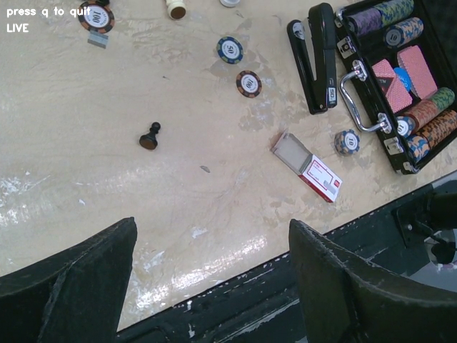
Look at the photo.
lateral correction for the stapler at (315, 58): Right 13.7 centimeters.
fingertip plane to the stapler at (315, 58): 34.5 centimeters.
